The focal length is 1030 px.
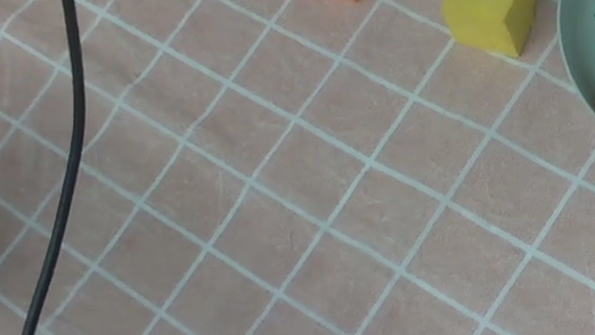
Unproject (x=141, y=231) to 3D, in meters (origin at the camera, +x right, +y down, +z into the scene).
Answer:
(-0.080, 0.034, 0.545)

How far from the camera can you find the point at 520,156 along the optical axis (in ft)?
1.603

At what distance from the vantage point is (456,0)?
1.625ft

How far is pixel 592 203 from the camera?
467 mm

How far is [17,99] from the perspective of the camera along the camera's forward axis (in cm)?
61.0

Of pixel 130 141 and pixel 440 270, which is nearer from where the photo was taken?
pixel 440 270

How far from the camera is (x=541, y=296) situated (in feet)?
1.503

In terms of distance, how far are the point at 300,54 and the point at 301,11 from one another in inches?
1.04

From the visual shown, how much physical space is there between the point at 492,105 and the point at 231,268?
15.3 cm

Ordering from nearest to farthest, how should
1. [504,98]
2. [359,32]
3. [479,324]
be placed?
[479,324] < [504,98] < [359,32]

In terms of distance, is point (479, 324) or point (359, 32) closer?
point (479, 324)

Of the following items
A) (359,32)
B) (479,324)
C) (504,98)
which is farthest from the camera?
(359,32)

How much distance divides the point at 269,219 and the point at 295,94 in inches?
2.77

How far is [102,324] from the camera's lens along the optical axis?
1.744ft

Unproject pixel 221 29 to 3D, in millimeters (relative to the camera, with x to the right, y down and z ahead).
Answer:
(-41, -76, 580)

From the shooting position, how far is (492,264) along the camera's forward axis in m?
0.472

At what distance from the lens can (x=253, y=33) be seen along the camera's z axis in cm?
57.2

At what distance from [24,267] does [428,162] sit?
223 millimetres

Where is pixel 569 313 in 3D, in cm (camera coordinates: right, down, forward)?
(12.1, 6.5, 45.1)

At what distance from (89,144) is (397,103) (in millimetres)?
174

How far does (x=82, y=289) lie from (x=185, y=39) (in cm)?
14.9

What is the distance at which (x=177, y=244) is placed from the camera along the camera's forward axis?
53.5cm

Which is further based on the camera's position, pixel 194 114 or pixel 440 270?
pixel 194 114
